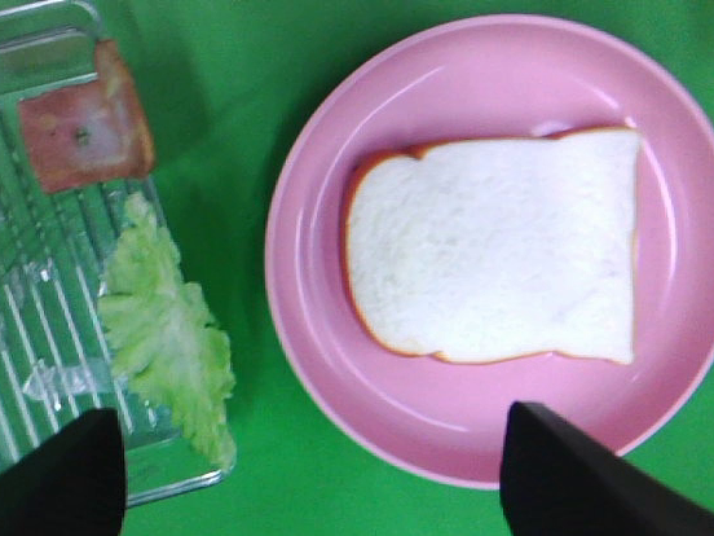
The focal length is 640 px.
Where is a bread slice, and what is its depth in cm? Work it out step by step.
Location: (496, 247)
Edge pixels: (346, 245), (635, 245)
Apparent span = 635 - 346 = 289 px
Real span ≈ 12.8 cm
Distance from the camera = focal length * real span / apparent span = 640 * 12.8 / 289 = 28.3 cm
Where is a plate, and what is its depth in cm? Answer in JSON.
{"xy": [303, 259], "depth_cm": 28.9}
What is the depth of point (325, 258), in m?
0.294
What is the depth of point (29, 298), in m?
0.293
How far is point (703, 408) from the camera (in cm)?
32.6
